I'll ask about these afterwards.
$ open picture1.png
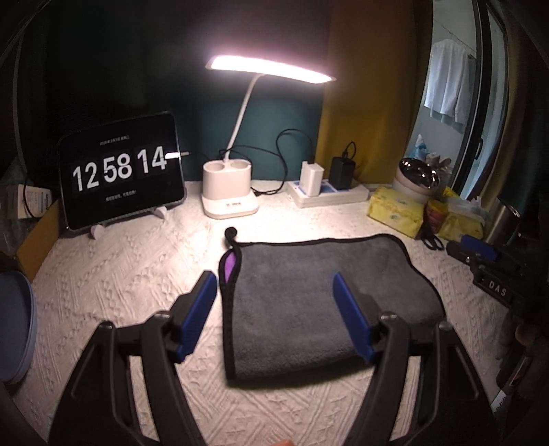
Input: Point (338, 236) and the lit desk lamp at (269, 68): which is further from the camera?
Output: Point (338, 236), by depth.
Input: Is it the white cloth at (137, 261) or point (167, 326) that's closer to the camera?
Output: I'd say point (167, 326).
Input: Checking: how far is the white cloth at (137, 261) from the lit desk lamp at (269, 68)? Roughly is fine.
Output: ~303 mm
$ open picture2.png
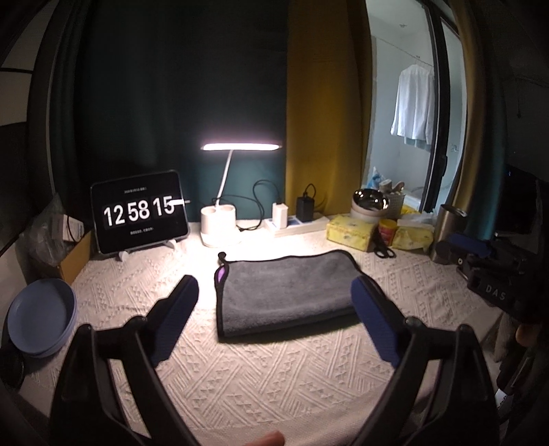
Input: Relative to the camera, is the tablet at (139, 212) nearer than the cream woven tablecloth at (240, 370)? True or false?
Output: false
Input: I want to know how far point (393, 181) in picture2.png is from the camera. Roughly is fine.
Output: Point (393, 181) in picture2.png sits about 2357 mm away.
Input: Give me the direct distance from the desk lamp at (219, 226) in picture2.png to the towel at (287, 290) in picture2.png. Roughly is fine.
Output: They're about 256 mm apart.
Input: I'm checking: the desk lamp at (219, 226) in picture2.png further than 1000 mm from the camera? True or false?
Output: false
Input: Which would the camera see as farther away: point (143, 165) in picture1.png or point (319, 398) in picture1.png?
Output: Point (143, 165) in picture1.png is further.
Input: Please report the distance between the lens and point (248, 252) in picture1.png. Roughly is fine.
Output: Its depth is about 290 mm.
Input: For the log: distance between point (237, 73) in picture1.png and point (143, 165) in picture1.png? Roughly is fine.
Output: Looks like 234 mm.
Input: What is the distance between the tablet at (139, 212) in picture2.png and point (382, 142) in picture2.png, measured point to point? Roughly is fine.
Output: Around 2548 mm.
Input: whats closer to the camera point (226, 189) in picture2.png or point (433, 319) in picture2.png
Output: Point (433, 319) in picture2.png is closest.
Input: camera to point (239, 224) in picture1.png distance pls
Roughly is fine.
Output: 351 mm from the camera.
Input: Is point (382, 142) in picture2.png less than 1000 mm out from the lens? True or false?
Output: false
